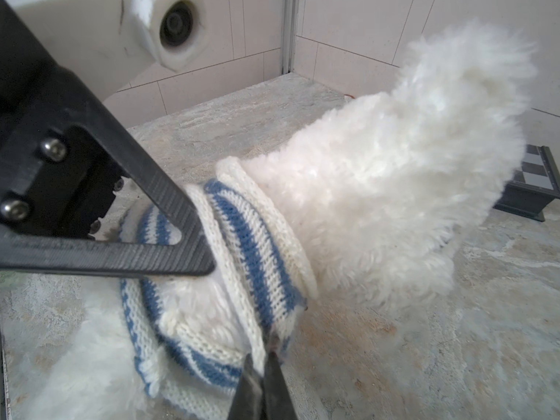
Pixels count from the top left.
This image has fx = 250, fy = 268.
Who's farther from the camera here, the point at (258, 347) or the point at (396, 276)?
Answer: The point at (396, 276).
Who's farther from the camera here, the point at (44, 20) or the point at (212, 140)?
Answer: The point at (212, 140).
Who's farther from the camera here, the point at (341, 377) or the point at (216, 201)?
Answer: The point at (341, 377).
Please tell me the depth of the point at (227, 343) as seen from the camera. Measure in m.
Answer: 0.08 m.
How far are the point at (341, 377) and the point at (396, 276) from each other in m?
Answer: 0.17 m.
